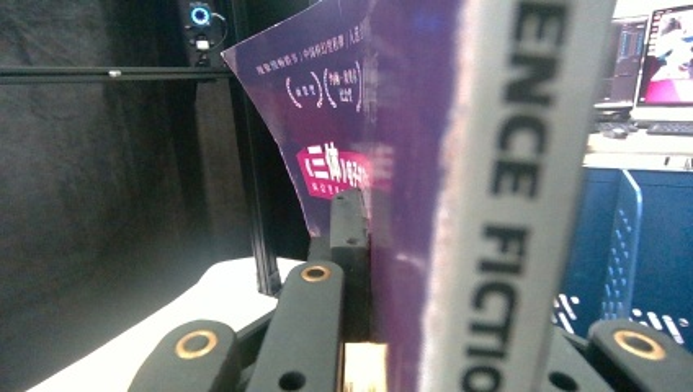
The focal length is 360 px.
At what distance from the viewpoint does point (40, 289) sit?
103.9 cm

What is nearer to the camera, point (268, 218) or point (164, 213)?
point (164, 213)

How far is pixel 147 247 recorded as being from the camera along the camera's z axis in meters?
1.306

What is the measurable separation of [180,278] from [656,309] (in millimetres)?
1506

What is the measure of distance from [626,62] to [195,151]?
184.1cm

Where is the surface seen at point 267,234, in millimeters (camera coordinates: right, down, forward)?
(-365, 180, 1652)

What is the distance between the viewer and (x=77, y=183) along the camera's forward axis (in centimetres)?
108.5

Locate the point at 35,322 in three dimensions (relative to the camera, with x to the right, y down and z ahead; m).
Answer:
(-0.913, 0.374, 1.038)

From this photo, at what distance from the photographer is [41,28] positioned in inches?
38.78

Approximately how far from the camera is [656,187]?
0.991 feet

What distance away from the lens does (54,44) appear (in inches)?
39.79

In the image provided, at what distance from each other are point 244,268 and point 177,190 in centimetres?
53.3

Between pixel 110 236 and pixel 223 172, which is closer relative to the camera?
pixel 110 236

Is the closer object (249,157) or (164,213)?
(164,213)

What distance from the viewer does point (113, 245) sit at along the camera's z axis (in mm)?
1192

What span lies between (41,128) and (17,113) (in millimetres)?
60

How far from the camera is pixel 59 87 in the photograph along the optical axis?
1.023 meters
